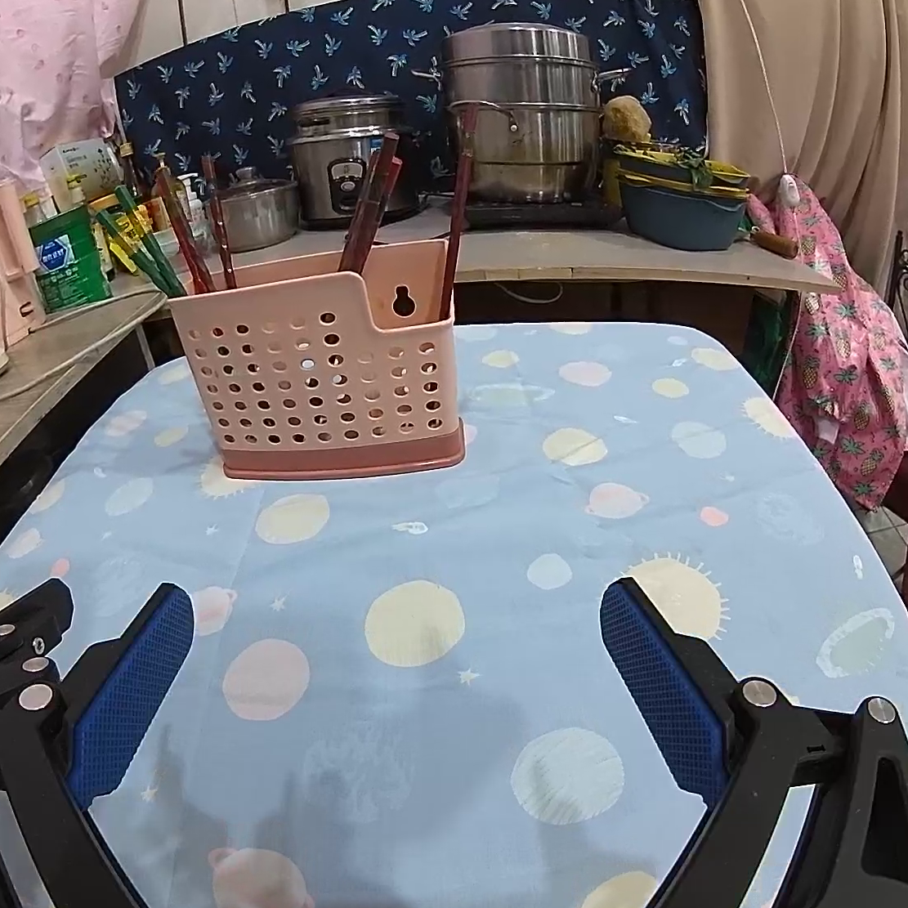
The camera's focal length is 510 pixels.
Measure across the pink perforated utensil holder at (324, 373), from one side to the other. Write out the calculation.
True size ≈ 15.9 cm
Opposite edges: (306, 256), (330, 478)
Apparent size = sqrt((330 - 306)^2 + (478 - 256)^2) = 223 px
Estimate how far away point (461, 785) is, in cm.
18.0
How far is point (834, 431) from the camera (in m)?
0.66
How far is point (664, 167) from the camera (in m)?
0.59
